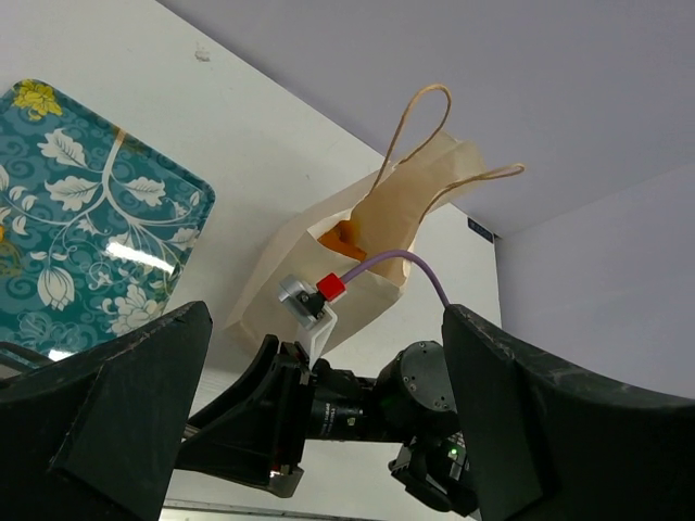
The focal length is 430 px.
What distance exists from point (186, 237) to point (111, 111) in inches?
7.92

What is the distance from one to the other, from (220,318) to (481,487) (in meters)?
0.512

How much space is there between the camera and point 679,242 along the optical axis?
835 millimetres

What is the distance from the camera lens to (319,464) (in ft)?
1.974

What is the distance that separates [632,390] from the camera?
7.4cm

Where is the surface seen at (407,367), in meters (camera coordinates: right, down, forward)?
(0.052, 0.077, 0.321)

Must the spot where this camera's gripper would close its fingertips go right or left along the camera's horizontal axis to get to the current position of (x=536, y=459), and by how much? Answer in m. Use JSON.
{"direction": "right", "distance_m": 0.042}

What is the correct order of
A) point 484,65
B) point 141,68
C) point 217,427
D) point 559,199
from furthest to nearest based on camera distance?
point 559,199 > point 484,65 > point 141,68 > point 217,427

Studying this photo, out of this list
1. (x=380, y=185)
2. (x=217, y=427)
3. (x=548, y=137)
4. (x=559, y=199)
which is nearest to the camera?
(x=217, y=427)

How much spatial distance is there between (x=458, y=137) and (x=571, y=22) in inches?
11.11

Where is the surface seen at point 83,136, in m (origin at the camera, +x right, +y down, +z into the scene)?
(-0.329, -0.165, 0.542)

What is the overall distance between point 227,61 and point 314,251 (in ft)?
1.620

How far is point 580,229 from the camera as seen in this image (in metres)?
1.012

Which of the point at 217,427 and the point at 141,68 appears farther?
the point at 141,68

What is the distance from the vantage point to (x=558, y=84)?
0.757 m

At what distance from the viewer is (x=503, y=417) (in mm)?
93

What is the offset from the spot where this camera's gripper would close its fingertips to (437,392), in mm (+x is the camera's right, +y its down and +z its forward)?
(78, 79, 168)

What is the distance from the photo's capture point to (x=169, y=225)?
0.576 metres

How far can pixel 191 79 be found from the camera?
685 millimetres

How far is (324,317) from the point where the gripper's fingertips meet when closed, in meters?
0.208

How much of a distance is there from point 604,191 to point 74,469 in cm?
113.5

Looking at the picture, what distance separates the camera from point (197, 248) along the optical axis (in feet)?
1.949

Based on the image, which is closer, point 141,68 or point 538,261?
point 141,68

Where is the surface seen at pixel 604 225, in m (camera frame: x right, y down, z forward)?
(0.609, -0.091, 0.970)

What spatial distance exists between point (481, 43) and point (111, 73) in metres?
0.583

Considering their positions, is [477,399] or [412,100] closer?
[477,399]

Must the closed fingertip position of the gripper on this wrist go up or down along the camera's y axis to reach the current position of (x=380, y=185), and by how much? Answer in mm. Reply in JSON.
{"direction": "up", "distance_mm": 108}
